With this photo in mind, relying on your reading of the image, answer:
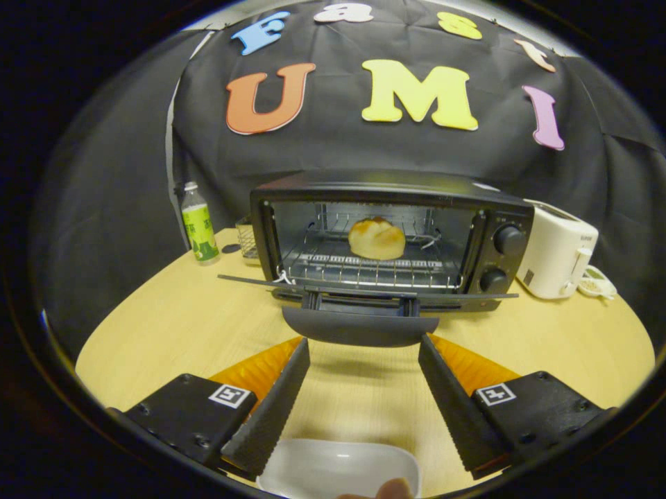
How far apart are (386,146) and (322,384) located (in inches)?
23.19

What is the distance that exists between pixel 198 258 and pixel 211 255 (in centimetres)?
3.3

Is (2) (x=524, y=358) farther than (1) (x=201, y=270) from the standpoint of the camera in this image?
No

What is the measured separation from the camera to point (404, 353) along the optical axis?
217 mm

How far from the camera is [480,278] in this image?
219 mm

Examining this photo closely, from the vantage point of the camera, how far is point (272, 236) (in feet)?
0.857

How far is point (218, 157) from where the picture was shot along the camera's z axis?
0.581 meters

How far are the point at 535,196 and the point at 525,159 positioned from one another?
0.149 m

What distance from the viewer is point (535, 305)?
0.821 ft

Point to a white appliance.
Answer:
(556,258)

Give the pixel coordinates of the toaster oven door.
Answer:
(365, 291)

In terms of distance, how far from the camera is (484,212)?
0.186 meters

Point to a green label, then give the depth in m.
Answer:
[199, 223], 0.393 m

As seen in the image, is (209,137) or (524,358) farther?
(209,137)

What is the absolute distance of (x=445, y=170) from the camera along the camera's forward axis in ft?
1.656

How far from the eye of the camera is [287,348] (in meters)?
0.128

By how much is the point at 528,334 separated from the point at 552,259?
0.143m

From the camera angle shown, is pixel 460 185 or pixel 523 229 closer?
pixel 523 229

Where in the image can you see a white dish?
(338, 468)

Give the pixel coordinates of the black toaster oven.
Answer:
[393,235]

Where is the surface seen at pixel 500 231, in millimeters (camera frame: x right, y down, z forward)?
(172, -22, 184)

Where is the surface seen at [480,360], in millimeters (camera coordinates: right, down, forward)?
(77, 70, 86)
